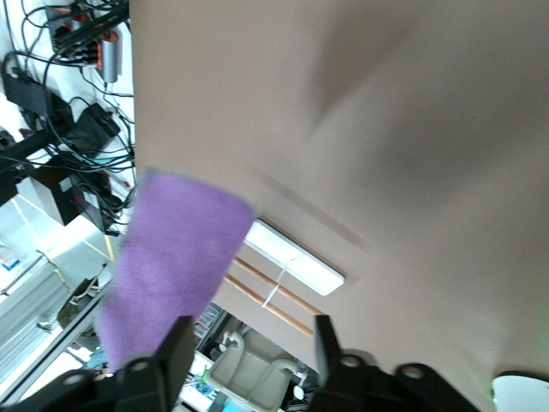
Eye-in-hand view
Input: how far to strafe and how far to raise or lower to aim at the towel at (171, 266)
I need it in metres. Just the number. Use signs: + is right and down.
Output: -0.058, -0.014
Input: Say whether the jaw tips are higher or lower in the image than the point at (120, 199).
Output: lower
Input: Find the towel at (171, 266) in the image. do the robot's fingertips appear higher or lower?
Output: lower
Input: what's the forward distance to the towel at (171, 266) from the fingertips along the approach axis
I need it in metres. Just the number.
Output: 0.057
